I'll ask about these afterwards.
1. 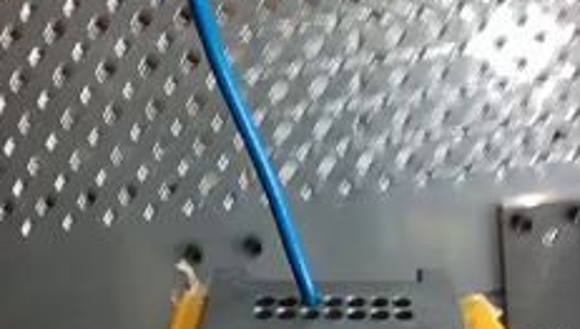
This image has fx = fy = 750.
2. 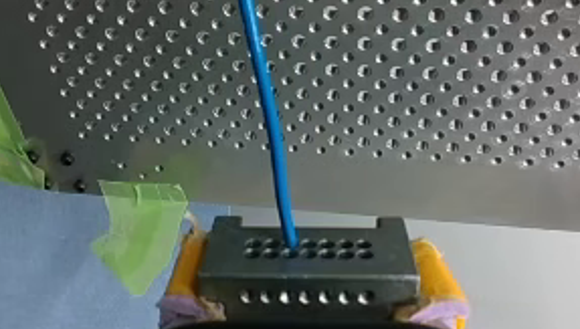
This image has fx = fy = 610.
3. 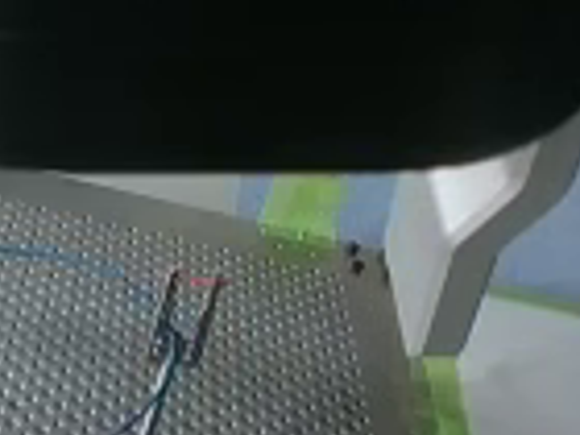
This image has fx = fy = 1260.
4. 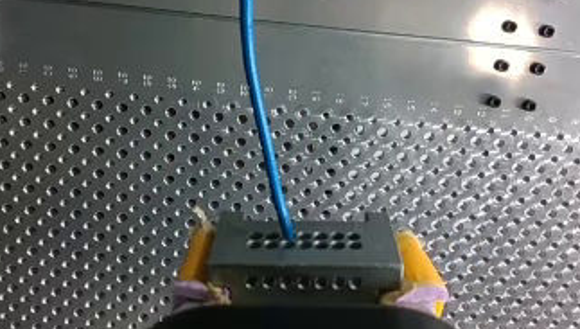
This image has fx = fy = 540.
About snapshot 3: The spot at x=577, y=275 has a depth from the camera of 1308 millimetres.
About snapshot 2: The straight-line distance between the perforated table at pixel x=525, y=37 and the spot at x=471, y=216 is 156 millimetres.
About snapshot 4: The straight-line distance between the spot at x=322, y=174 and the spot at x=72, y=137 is 214 millimetres.
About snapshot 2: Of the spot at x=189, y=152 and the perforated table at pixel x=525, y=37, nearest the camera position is the perforated table at pixel x=525, y=37.
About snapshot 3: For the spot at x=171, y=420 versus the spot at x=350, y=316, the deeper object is the spot at x=350, y=316.
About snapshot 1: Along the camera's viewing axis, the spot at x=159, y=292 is 389 millimetres out.
